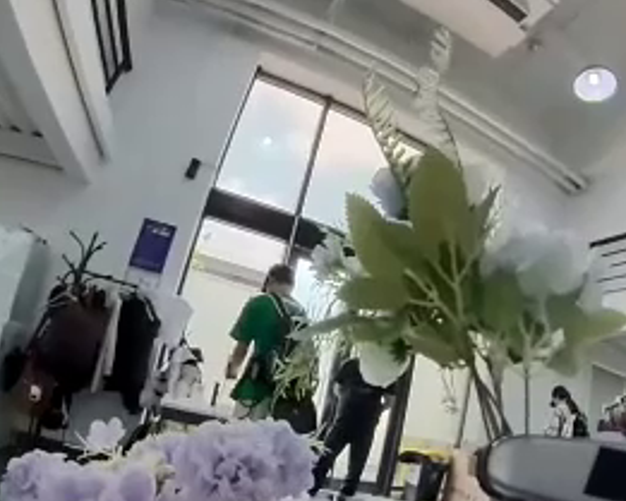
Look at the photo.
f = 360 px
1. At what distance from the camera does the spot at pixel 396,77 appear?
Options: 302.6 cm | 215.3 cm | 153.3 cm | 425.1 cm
425.1 cm
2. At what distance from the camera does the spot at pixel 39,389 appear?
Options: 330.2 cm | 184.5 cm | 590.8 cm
184.5 cm
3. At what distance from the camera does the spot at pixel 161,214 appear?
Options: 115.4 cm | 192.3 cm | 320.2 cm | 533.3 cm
320.2 cm
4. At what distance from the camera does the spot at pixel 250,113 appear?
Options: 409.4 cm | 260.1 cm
409.4 cm
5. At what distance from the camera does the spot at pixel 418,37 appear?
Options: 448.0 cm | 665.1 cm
448.0 cm
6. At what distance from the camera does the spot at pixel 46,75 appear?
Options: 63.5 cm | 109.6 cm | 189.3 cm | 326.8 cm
189.3 cm
